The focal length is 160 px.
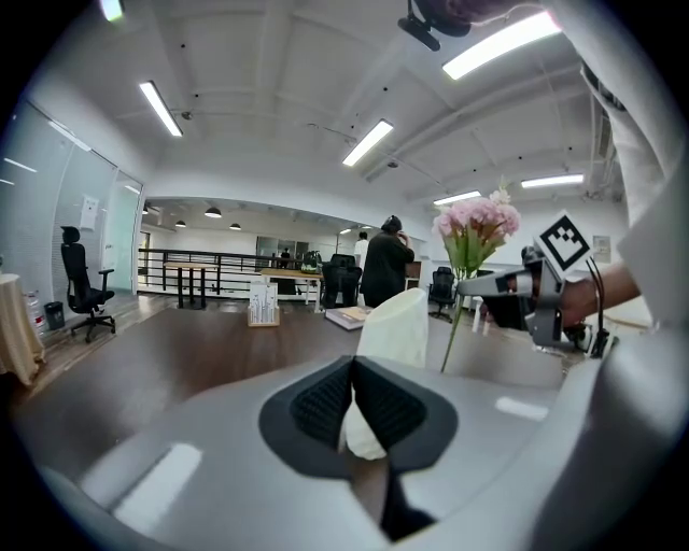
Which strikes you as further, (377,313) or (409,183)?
(409,183)

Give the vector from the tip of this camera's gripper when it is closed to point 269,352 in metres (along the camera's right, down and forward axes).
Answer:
(-0.197, 0.133, 0.238)

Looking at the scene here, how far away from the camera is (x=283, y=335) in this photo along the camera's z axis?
1.472 ft

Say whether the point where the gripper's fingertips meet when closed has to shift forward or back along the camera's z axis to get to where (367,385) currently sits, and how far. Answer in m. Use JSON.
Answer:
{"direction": "back", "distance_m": 0.025}

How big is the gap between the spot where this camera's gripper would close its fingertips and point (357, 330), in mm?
464

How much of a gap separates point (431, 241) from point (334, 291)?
4434 mm

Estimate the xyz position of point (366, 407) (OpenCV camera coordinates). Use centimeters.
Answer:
(1.1, 8.2, 8.4)

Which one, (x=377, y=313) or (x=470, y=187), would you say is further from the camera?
(x=470, y=187)

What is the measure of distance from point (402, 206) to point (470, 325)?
3.674 metres

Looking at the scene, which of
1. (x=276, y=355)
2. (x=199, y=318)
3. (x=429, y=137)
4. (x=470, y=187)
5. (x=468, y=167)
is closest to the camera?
(x=276, y=355)

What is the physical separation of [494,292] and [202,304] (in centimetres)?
342.3

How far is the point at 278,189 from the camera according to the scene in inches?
120.57

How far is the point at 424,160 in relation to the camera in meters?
2.916

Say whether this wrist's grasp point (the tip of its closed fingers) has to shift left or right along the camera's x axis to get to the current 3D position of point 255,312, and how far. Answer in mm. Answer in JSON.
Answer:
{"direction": "left", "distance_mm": 309}

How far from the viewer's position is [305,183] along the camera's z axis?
3.302 meters

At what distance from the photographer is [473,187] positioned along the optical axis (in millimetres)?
3265

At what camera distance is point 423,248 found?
17.237 ft

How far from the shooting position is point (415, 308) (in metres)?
0.123

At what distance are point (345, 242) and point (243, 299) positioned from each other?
12.233ft

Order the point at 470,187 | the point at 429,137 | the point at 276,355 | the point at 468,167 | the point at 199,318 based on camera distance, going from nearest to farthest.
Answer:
the point at 276,355
the point at 199,318
the point at 429,137
the point at 468,167
the point at 470,187

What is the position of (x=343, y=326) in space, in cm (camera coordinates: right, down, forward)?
(-1.6, 18.5, 56.5)

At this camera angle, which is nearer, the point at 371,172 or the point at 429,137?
the point at 429,137

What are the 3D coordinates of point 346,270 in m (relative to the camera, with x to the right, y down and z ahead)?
(-0.028, -0.055, 2.003)

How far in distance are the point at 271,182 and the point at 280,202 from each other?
1.628 feet

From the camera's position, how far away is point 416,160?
2.985m

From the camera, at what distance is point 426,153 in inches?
105.23

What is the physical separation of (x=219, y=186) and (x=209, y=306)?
234.3 centimetres
